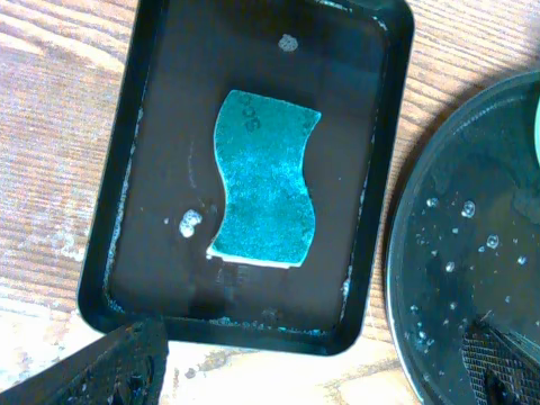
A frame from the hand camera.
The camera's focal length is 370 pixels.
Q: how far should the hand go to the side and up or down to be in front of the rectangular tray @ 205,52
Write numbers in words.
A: left: eight centimetres, then up: five centimetres
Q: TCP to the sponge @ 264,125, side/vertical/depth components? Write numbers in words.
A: left: four centimetres, then up: zero centimetres, then forward: twenty-one centimetres
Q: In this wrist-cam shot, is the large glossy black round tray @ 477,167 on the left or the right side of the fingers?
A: right
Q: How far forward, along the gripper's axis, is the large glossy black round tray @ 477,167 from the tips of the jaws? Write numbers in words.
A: twenty-three centimetres
